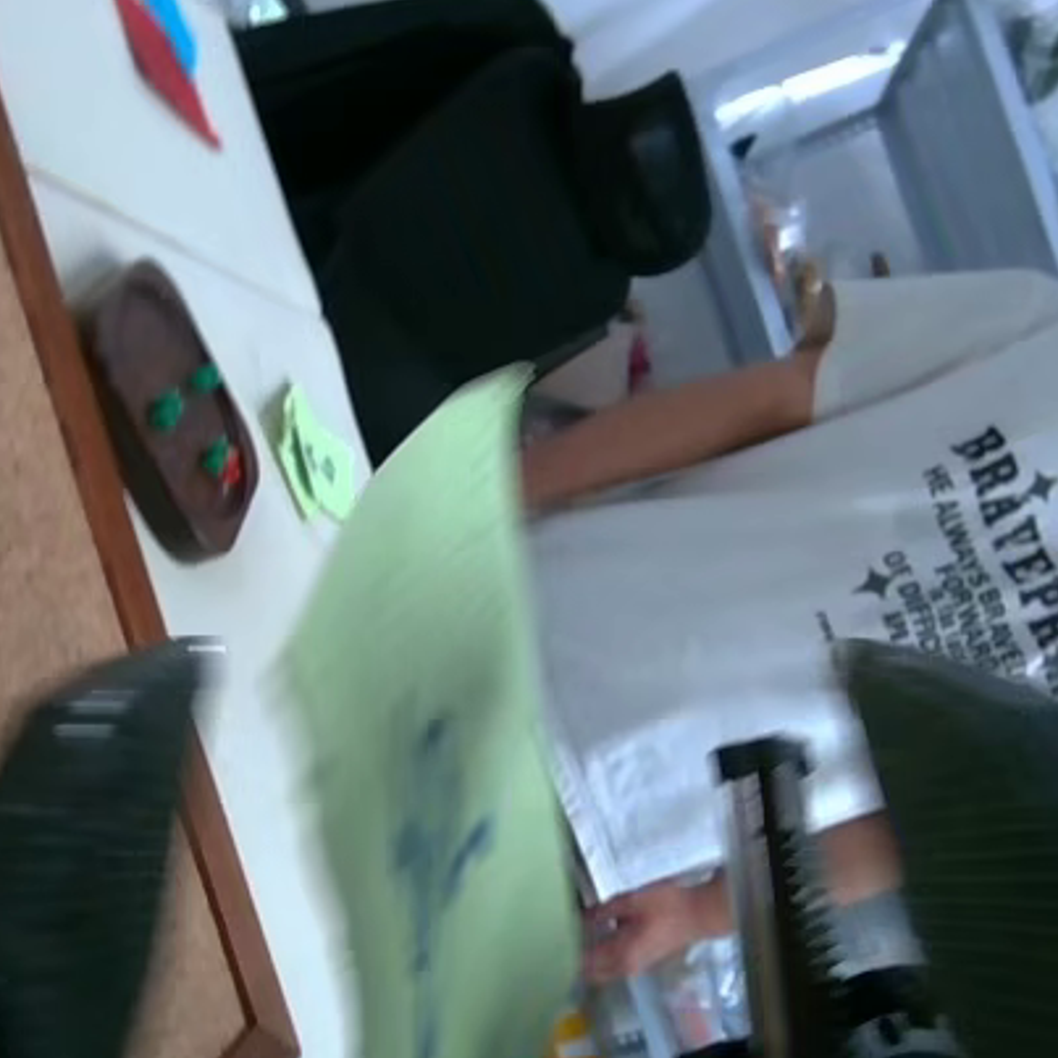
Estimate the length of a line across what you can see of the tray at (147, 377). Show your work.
Actual size ≈ 9.0 cm
Edges: (101, 286), (232, 547)
Size in the image = sqrt((232 - 101)^2 + (547 - 286)^2) = 292 px
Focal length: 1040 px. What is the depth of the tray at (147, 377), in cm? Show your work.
Depth = focal length * actual size / size in the image = 1040 * 9.0 / 292 = 32.1 cm
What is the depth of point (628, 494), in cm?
92.2
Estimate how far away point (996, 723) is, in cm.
8.1
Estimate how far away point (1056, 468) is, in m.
0.809
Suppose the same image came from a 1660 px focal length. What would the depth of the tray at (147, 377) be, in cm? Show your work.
Depth = focal length * actual size / size in the image = 1660 * 9.0 / 292 = 51.2 cm
